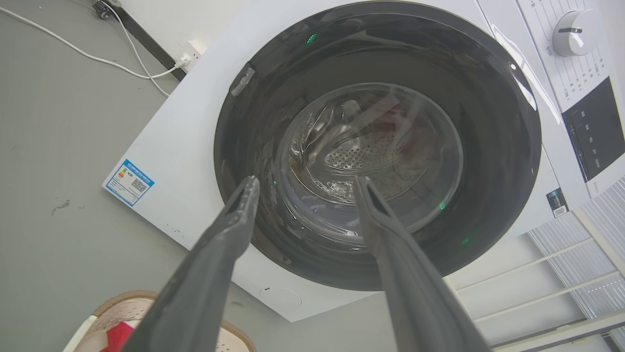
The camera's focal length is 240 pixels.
For this image, is the camera closer to pixel [273, 339] or not, when compared with the basket seen at [114, 312]? Answer yes or no.
no

Could you tell me how far apart pixel [273, 339] and the basket seen at [114, 312] really are, in millimeters? Just the number.
427

Tell me how far into the scene pixel [197, 27] sits, measured from the camera. I need it in millimeters. Just the number.
916

What's the z-distance of pixel [342, 32] from the camera, in millimeters? Just the number.
287

Find the distance between pixel [126, 327] and the camera. I need it in millimeters. Just the number.
380

Tell me the distance from the camera to pixel [487, 177]. I need it in millimeters. Just the number.
360

Pixel [336, 283] farther than pixel [423, 137] by, in millimeters? Just the number.
89

Straight-line distance, pixel [423, 137] to pixel [487, 177], in millimeters? Just the number.
111

